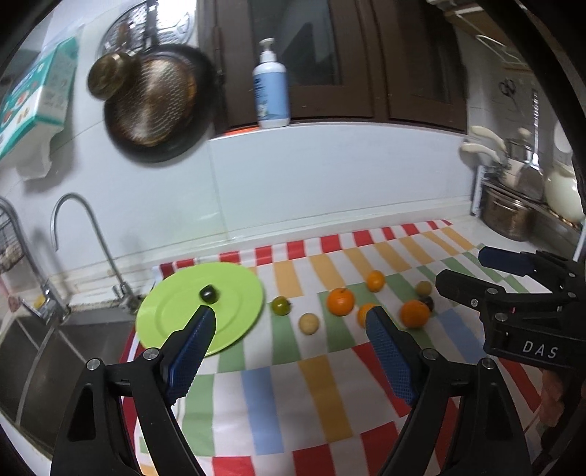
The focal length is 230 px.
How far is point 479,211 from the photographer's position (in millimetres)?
516

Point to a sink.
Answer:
[55, 352]

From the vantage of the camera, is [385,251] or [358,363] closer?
[358,363]

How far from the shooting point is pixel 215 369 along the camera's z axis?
0.239 m

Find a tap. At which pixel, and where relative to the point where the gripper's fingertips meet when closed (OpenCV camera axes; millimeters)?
(102, 241), offset (-324, -47, 158)

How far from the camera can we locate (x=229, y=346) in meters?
0.271

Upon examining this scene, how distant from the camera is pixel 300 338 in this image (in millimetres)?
276

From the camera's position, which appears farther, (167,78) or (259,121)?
(259,121)

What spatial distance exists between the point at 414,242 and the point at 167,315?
0.509m

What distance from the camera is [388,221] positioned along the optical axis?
0.487 meters

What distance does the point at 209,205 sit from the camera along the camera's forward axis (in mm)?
404

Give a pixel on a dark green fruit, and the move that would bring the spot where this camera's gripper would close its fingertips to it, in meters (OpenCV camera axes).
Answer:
(208, 293), offset (-0.129, 0.036, 0.203)

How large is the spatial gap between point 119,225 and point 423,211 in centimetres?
71.4

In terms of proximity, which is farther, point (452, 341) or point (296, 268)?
point (296, 268)

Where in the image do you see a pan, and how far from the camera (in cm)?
[158,110], 26.1 cm

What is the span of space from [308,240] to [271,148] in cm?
19.6

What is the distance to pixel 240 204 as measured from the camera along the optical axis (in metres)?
0.416

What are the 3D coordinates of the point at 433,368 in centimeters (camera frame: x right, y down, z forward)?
(5.2, 4.3, 6.0)

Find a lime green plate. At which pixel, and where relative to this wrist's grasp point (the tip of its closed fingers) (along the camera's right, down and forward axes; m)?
(234, 311), offset (-0.082, 0.059, 0.189)

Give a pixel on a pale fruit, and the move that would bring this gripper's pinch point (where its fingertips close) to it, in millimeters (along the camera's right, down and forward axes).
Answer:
(308, 323), offset (24, 60, 143)

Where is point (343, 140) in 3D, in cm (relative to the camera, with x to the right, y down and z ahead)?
(10.3, -21.1, 39.5)

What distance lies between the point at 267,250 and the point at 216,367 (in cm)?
25.6

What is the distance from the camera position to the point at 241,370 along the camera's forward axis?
0.780 feet
